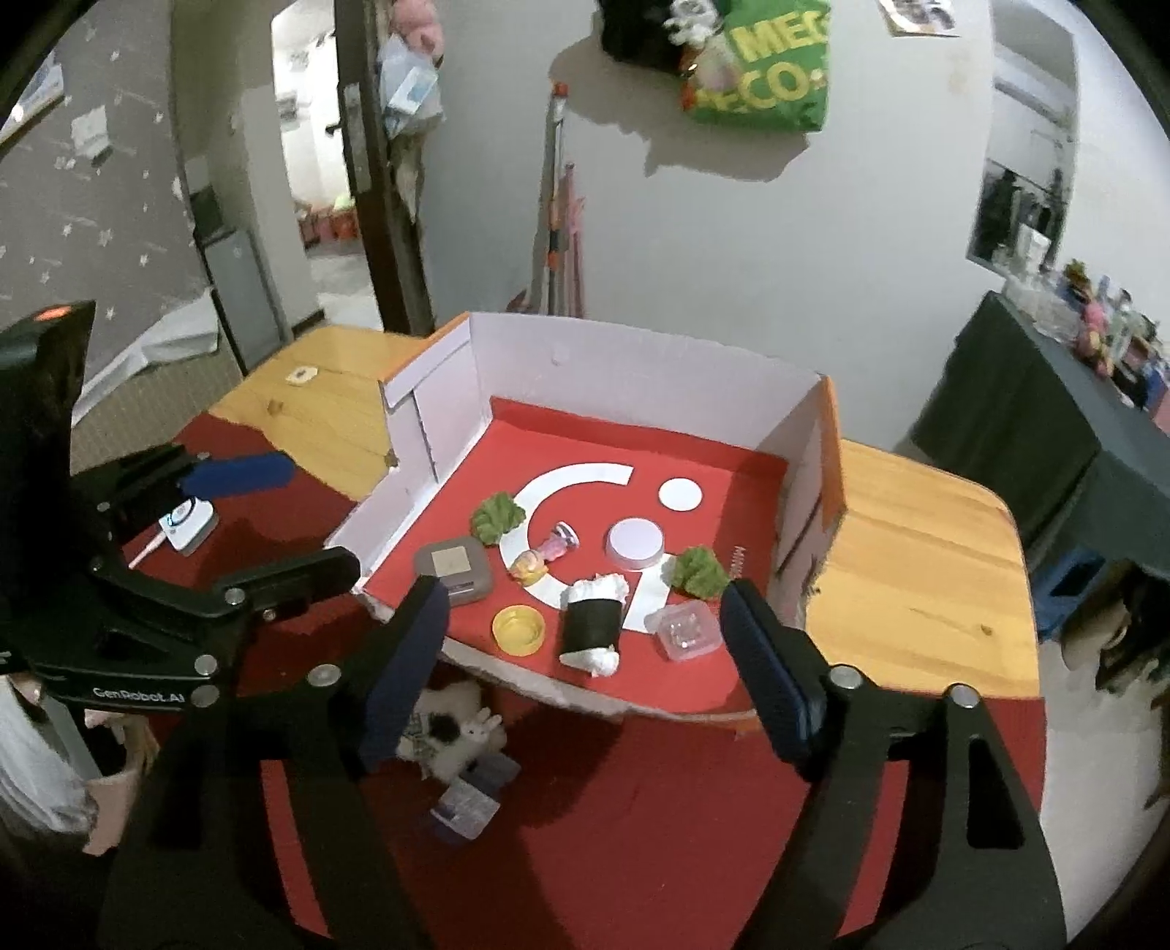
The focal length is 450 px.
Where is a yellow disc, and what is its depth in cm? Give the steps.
Position in the image: (518, 628)
Opposite edges: (492, 631), (545, 631)
Apparent span = 545 − 492 = 53 px
True span ≈ 2.9 cm
Depth = focal length × true span / apparent span = 450 × 2.9 / 53 = 24.6 cm
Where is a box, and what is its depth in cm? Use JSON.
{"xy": [575, 417], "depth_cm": 34.9}
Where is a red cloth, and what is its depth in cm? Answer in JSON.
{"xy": [635, 832], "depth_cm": 16.3}
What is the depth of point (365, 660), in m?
0.073
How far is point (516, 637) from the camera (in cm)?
23.4
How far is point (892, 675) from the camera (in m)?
0.209
